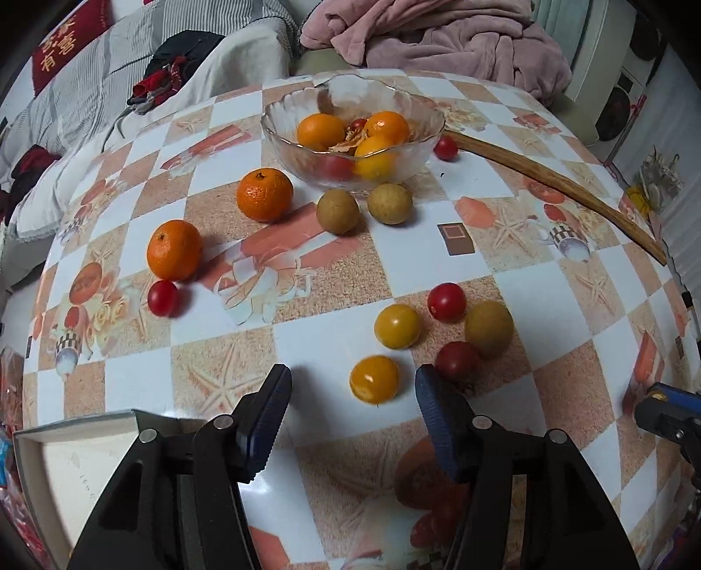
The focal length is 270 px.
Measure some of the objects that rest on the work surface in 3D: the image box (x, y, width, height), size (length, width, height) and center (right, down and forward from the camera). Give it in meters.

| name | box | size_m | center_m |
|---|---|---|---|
| yellow cherry tomato | [350, 355, 49, 49] | [0.020, 0.020, 0.019] | [0.011, 0.043, 0.114] |
| brown round fruit | [464, 300, 50, 60] | [0.027, 0.025, 0.023] | [0.068, 0.023, 0.122] |
| yellow cherry tomato | [374, 303, 47, 46] | [0.020, 0.018, 0.018] | [0.022, 0.022, 0.126] |
| brown round fruit | [316, 189, 45, 46] | [0.024, 0.021, 0.022] | [-0.006, -0.041, 0.157] |
| brown round fruit | [367, 184, 46, 41] | [0.026, 0.019, 0.023] | [0.024, -0.046, 0.160] |

